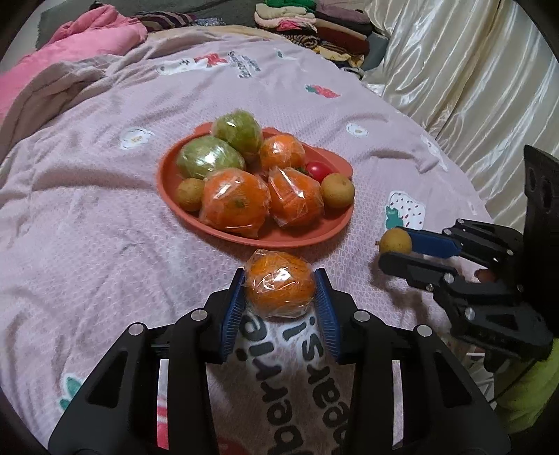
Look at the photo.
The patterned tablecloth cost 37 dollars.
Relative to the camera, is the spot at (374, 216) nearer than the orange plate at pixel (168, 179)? no
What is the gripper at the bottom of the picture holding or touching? It has a round orange fruit wrapped in clear plastic between its fingertips.
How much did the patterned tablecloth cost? The patterned tablecloth cost 37 dollars.
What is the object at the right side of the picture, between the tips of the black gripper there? It is a small, round, brownish-yellow object that looks like a little fruit.
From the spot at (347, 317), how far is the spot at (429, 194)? about 254mm
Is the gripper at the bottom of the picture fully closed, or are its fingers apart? Its fingers are apart, partly open around an object.
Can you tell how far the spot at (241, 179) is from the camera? about 123mm
